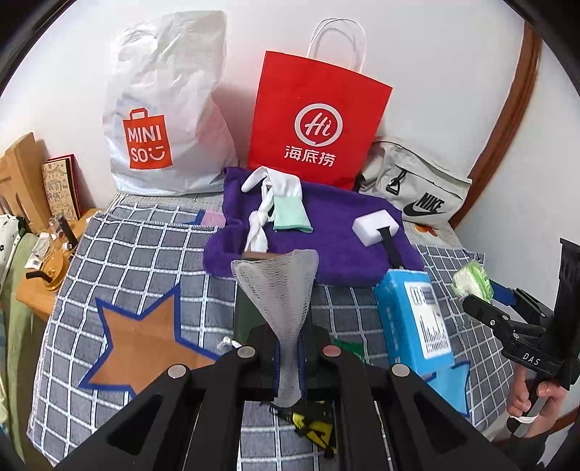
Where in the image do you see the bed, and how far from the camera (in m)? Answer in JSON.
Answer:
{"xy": [120, 261], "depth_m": 0.266}

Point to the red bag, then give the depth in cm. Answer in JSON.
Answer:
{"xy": [319, 123], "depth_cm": 34.1}

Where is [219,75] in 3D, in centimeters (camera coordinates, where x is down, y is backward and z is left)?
(-25.2, -23.4, 9.6)

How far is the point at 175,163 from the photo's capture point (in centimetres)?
29.6

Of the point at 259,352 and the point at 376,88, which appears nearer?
the point at 259,352

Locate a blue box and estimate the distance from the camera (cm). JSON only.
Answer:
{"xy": [413, 319], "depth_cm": 25.0}

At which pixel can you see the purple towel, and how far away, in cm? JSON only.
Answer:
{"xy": [337, 232], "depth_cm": 40.2}

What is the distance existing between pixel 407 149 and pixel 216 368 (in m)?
0.503

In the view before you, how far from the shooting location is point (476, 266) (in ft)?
0.536

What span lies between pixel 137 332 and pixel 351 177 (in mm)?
460

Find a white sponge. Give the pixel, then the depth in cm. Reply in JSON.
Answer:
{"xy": [377, 226], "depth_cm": 38.3}

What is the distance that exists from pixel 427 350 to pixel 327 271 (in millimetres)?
176

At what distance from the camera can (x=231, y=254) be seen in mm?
278

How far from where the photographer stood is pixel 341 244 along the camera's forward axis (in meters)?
0.383

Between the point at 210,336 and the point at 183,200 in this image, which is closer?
the point at 210,336

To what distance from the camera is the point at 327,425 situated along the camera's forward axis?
17.5 centimetres

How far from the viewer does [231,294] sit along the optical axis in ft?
0.937

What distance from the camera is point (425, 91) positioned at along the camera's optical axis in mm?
365

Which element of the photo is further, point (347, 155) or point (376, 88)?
point (347, 155)

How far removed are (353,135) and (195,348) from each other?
1.383ft

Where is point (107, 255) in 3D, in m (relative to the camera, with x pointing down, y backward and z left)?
(0.005, -0.261, 0.275)

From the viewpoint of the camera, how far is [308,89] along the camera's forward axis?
29.3 centimetres
